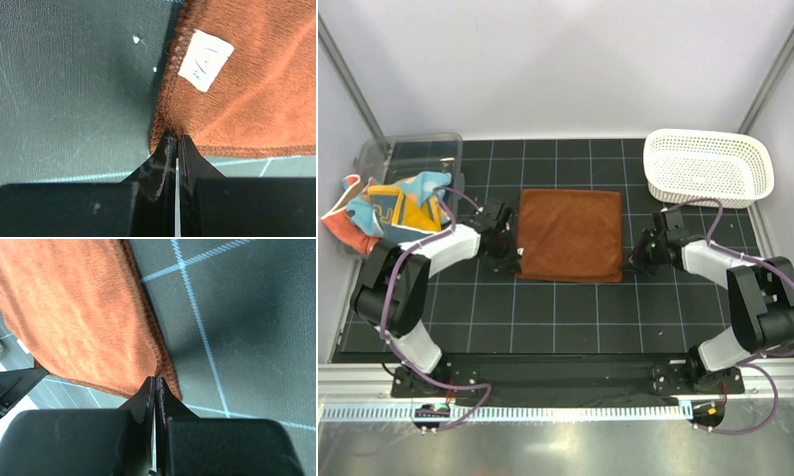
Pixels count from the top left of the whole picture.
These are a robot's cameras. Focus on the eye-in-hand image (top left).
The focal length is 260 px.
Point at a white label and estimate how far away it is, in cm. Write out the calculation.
Pixel: (205, 60)
Opposite edges: (188, 81), (216, 37)
Apparent size = √((216 − 188)² + (81 − 37)²) = 52 px
Real size ≈ 2.5 cm
Distance = focal length × real size / apparent size = 260 × 2.5 / 52 = 12.5 cm
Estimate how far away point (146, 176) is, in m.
0.09
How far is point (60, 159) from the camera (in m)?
0.14
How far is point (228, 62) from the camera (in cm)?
13.1
